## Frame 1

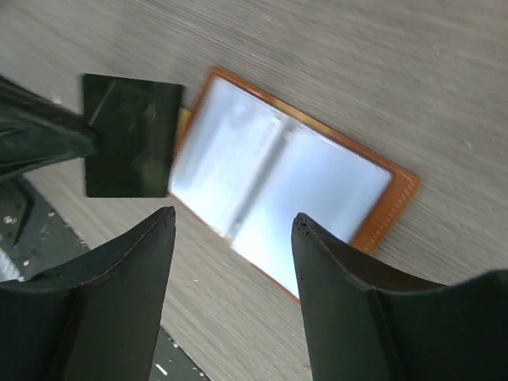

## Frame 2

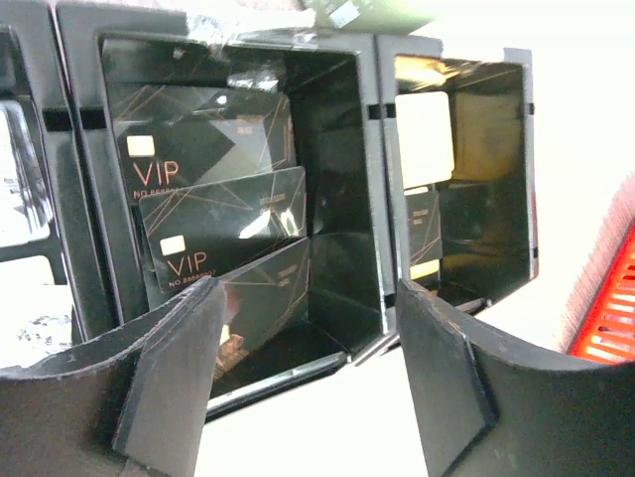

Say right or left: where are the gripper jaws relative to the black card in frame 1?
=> right
